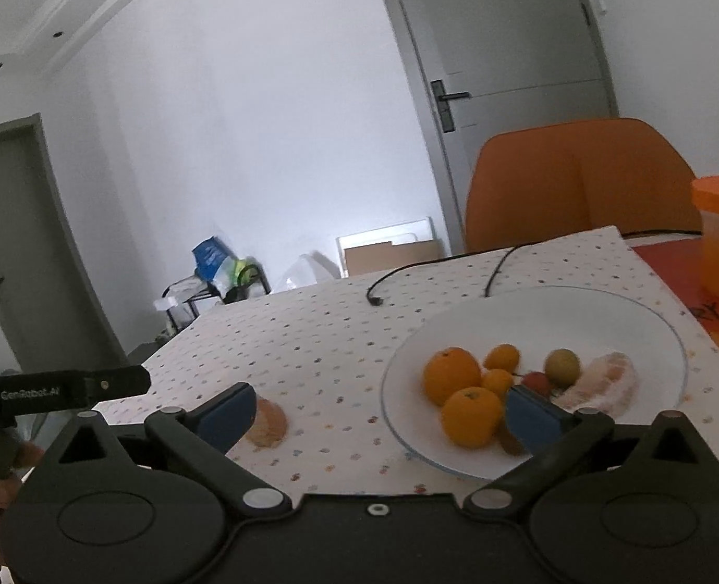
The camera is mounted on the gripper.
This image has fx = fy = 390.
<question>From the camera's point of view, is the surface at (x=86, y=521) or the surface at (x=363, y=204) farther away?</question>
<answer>surface at (x=363, y=204)</answer>
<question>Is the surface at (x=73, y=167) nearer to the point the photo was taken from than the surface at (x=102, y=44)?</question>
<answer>no</answer>
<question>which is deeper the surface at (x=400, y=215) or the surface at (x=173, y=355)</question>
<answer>surface at (x=400, y=215)</answer>
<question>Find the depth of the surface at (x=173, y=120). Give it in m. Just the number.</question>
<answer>1.78</answer>
